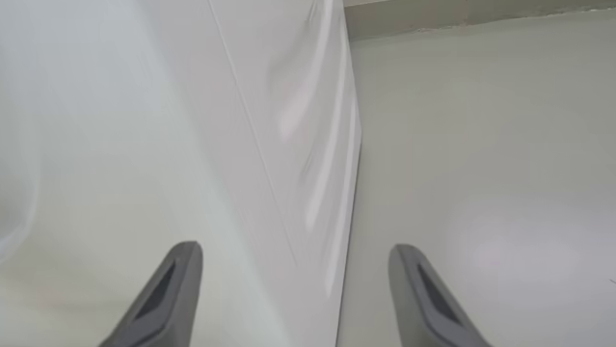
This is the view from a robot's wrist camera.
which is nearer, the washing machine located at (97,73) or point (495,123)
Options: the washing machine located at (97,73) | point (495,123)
the washing machine located at (97,73)

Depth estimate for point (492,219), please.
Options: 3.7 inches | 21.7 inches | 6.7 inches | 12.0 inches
21.7 inches

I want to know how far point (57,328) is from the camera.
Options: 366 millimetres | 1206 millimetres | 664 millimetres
366 millimetres

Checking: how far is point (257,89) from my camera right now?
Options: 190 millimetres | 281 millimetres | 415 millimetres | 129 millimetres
281 millimetres

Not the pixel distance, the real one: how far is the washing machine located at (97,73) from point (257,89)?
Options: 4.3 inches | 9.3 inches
4.3 inches

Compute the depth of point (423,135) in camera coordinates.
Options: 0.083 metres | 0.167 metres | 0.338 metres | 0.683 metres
0.683 metres

